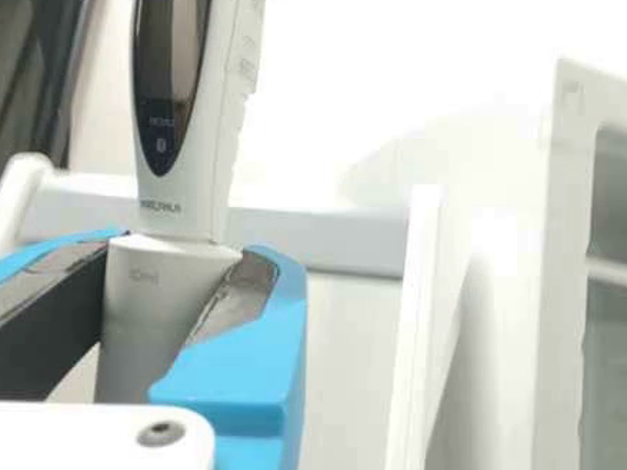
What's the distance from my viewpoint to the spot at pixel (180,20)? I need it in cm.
11.9 centimeters.
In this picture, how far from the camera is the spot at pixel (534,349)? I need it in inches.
Maybe 13.3 inches.
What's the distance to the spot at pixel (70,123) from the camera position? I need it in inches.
Approximately 53.2 inches.
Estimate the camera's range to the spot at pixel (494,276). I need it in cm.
Maybe 38.2 centimeters.
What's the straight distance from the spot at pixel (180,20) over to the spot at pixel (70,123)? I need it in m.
1.336 meters
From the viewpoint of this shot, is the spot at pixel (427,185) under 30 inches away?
Yes.
